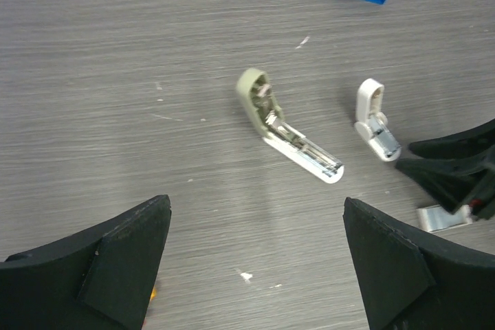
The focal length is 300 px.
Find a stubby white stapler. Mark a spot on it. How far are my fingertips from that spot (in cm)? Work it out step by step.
Where the fingertips would meet: at (254, 202), depth ≈ 14.9 cm
Stubby white stapler: at (371, 128), depth ≈ 35.3 cm
Ahead = object depth - fingertip depth = 35.3 - 14.9 = 20.4 cm
Right of the fingertips ≈ 13.4 cm
Down from the fingertips ≈ -6.2 cm
Total distance = sqrt(ahead^2 + right^2 + down^2) = sqrt(20.4^2 + 13.4^2 + (-6.2)^2) = 25.2 cm
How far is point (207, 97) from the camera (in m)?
0.357
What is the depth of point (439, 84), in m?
0.389
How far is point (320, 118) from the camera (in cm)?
36.8
